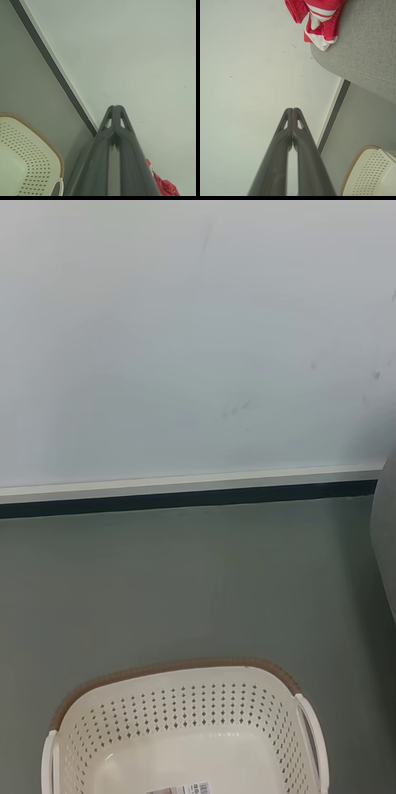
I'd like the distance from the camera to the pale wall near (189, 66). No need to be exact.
53 cm
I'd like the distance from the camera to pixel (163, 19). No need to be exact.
49 cm
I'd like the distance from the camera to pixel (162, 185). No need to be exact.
58 cm
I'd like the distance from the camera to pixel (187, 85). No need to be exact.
55 cm
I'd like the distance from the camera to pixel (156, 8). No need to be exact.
48 cm
